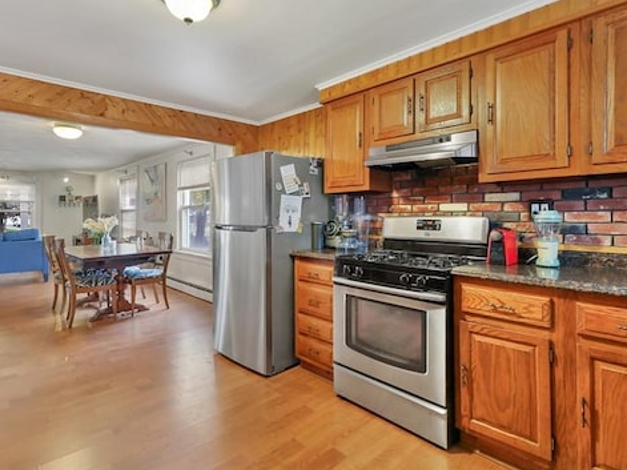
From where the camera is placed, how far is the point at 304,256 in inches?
111

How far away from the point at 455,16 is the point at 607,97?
893 mm

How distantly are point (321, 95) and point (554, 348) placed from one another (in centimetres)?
238

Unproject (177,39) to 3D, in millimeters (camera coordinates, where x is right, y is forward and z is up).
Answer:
(-870, 2286, 1257)

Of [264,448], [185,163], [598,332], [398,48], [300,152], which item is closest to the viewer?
[598,332]

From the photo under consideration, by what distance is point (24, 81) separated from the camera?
2.74 m

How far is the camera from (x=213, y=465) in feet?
5.97

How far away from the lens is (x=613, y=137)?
5.61ft

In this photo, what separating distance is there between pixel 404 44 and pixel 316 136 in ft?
4.50

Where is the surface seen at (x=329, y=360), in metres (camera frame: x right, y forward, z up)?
(0.12, 2.70, -0.91)

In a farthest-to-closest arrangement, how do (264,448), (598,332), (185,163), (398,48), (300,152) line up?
(185,163)
(300,152)
(398,48)
(264,448)
(598,332)

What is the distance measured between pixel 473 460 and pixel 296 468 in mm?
888

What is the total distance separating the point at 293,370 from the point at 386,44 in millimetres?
2470

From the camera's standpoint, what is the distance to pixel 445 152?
216 centimetres

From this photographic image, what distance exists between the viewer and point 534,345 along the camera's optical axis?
167cm

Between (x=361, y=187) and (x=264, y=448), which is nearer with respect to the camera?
(x=264, y=448)

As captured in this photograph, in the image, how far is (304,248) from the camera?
3017 millimetres

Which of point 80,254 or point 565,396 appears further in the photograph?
point 80,254

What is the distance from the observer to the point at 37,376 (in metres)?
2.77

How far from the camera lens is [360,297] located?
7.54 ft

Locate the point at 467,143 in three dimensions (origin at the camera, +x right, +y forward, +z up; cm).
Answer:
(90, 212, 54)

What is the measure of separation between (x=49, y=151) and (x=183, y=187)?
2671 mm

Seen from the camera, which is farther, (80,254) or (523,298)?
(80,254)
